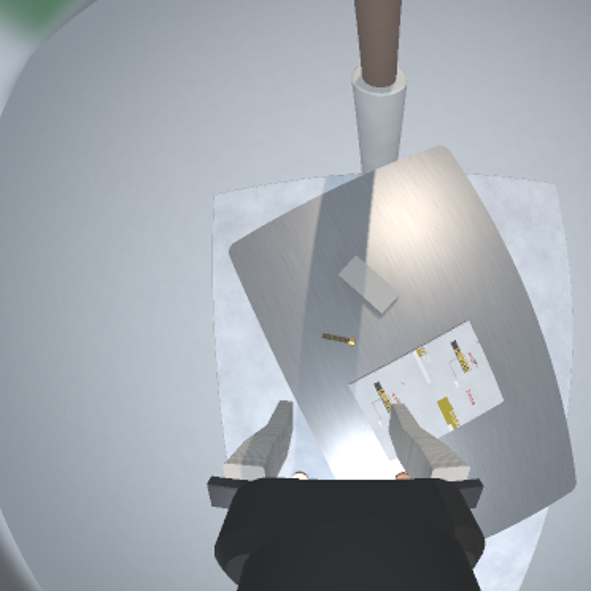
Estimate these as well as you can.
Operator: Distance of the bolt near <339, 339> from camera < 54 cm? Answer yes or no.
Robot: yes
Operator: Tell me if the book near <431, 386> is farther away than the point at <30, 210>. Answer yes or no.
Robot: no
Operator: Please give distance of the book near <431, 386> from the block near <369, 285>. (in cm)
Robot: Approximately 15.7 cm.
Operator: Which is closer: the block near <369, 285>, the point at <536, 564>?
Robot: The block near <369, 285>, by the look of it.
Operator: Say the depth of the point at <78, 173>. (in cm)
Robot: 159.3 cm from the camera.
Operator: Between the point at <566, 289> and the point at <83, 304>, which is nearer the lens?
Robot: Looks like the point at <566, 289>.
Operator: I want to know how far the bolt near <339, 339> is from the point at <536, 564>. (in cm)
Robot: approx 171.8 cm
